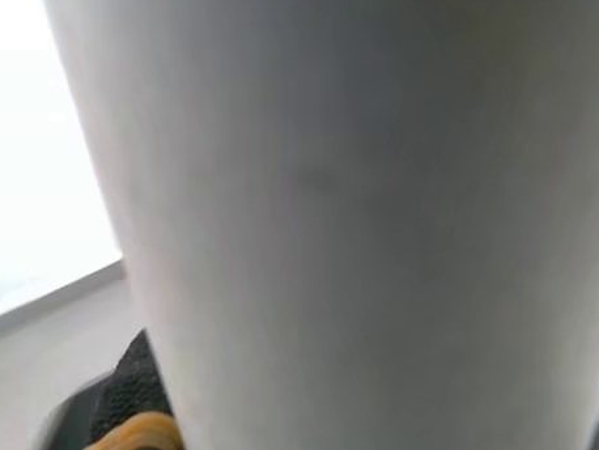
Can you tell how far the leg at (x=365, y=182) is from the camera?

around 1.6 inches

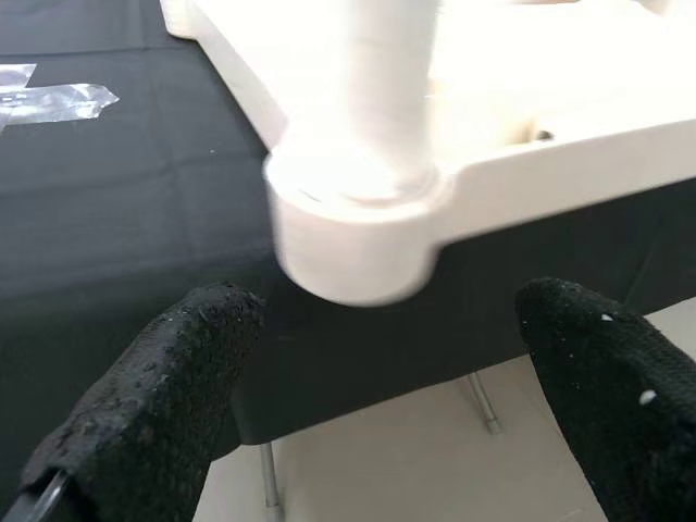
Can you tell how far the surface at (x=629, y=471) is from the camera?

around 2.5 inches

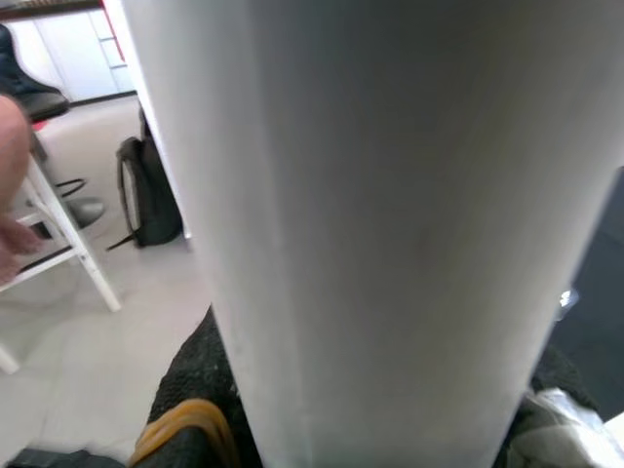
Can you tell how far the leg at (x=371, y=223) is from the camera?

around 1.7 inches

